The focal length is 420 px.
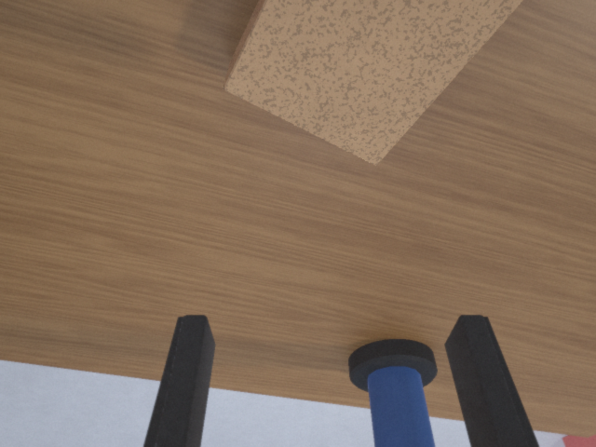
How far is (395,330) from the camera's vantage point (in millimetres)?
399

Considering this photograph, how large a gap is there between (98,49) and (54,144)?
0.073 m

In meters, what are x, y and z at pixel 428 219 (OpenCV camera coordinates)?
(0.092, -0.003, 0.291)

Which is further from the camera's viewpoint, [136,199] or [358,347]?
[358,347]

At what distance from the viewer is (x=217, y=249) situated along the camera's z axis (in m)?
0.315

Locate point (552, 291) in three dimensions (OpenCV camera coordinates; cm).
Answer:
(21.6, 5.7, 35.2)

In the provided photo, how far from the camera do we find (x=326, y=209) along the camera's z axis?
285 millimetres

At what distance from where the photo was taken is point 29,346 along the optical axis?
42.5cm

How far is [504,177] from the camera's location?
26.4 cm

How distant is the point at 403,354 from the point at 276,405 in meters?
2.179

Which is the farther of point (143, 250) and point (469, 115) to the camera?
point (143, 250)

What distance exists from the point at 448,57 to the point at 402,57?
0.064ft

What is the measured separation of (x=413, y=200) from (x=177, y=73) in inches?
6.54

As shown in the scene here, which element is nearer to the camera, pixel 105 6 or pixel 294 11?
pixel 294 11

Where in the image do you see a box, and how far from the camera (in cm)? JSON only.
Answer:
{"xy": [358, 63], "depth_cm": 18.1}

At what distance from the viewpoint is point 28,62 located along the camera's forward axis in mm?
212

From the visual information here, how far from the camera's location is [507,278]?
340mm

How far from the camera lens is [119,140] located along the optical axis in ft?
0.804
